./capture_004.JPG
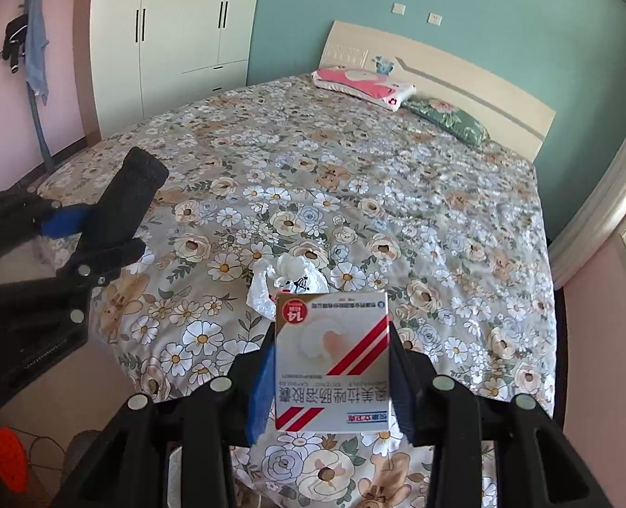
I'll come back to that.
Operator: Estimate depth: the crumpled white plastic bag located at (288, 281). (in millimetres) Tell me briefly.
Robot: The crumpled white plastic bag located at (288, 281) sits about 508 millimeters away.
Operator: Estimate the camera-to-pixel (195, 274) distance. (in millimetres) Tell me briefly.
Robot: About 559 millimeters from the camera.
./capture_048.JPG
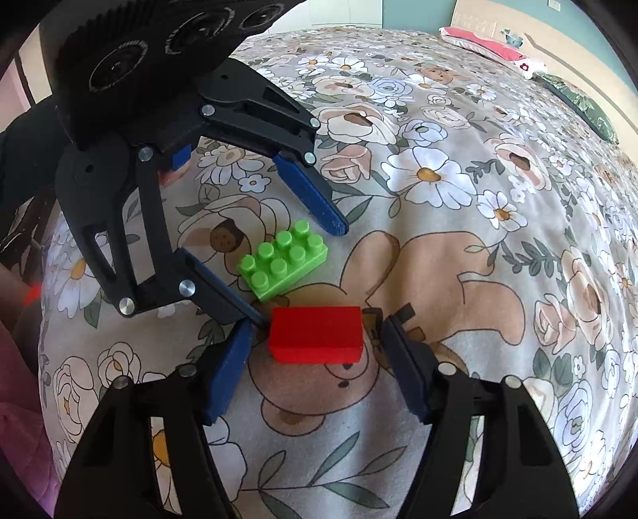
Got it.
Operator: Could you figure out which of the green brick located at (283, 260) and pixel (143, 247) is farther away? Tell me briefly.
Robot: Farther: pixel (143, 247)
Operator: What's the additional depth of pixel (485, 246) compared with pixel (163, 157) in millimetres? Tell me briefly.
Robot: 50 millimeters, approximately.
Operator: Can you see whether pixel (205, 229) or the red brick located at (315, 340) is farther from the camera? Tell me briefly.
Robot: Pixel (205, 229), it's more distant.
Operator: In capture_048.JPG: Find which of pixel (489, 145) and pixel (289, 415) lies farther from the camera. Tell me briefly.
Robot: Pixel (489, 145) lies farther out.
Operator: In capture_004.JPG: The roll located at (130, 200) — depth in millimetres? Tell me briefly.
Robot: Around 135 millimeters.
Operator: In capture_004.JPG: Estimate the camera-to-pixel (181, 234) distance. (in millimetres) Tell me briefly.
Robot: The depth is 625 millimeters.
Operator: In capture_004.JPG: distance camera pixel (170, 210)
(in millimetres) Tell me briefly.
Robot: It's about 673 millimeters away.
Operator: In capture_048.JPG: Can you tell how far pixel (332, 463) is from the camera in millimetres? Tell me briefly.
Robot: 78 millimeters.
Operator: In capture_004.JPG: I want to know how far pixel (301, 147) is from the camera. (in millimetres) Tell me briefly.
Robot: Depth: 1005 millimeters.
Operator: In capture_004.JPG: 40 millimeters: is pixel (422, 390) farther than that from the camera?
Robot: Yes.
